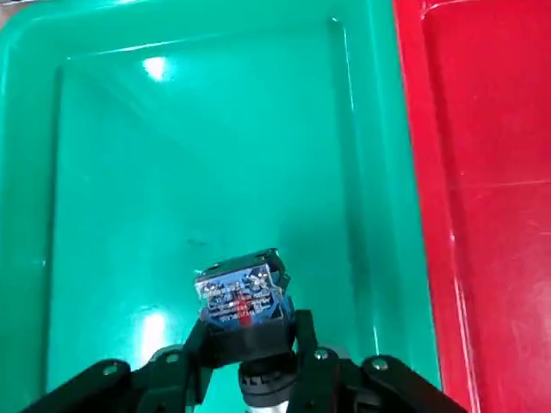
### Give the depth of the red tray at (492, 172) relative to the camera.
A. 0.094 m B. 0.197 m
B

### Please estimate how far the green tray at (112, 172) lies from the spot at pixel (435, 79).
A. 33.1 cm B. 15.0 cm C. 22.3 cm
C

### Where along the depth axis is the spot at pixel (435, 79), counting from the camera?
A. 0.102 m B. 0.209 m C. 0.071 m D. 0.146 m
B

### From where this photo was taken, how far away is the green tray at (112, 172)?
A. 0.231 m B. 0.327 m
A

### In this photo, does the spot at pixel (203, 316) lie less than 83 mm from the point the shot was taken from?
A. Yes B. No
B

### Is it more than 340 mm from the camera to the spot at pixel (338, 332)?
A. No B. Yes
A

